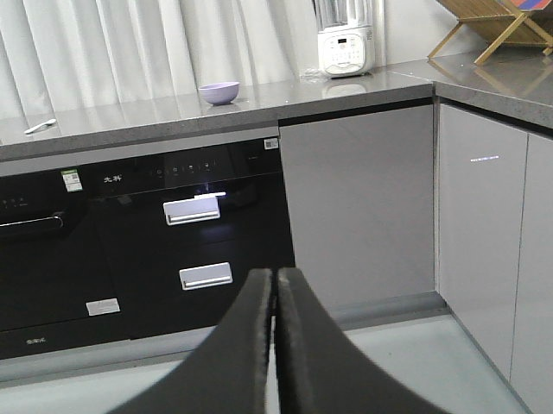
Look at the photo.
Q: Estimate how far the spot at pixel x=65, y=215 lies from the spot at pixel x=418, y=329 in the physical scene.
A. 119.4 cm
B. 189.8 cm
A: A
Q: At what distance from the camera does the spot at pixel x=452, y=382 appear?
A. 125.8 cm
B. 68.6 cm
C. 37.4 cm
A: A
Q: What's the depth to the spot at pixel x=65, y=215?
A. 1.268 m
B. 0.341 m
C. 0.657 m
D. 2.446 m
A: A
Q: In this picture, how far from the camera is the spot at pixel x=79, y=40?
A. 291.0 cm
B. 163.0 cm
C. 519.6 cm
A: B
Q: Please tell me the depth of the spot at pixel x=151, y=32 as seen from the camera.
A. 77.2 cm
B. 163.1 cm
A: B
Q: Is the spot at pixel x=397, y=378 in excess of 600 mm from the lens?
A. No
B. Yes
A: B
